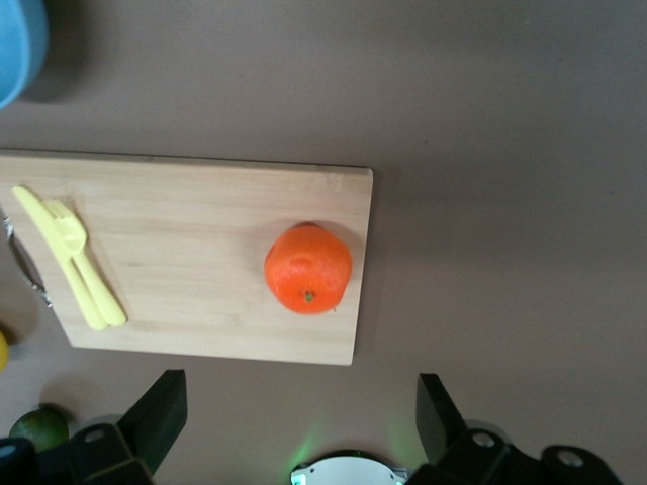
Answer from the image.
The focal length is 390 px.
Width of the orange located at (308, 262) greater than 4 centimeters? True or false?
=> true
Estimate the camera's range to the cutting board located at (183, 229). Tell me briefly.
=> That's 35.3 centimeters.
